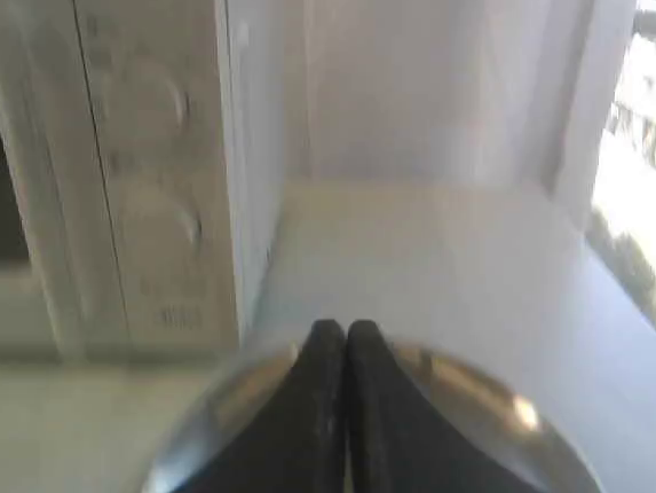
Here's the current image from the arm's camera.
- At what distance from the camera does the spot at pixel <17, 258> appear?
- Around 15.9 in.
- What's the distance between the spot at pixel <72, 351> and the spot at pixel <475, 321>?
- Around 12.5 in.
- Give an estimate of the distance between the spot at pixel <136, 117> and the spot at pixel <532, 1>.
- Around 20.6 in.
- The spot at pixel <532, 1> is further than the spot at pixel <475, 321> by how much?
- Around 6.9 in.
